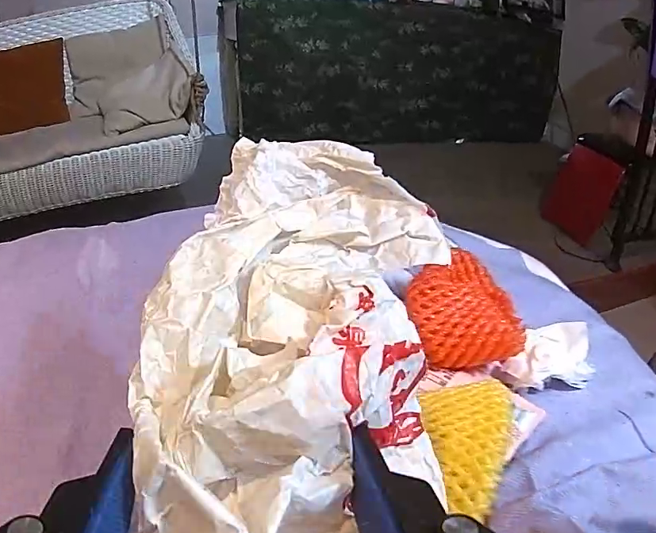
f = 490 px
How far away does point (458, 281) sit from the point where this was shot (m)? 0.304
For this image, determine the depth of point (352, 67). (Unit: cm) 219.7
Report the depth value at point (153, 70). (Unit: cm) 141.0
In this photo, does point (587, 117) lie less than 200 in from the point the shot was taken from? yep
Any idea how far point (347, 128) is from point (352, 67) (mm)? 301
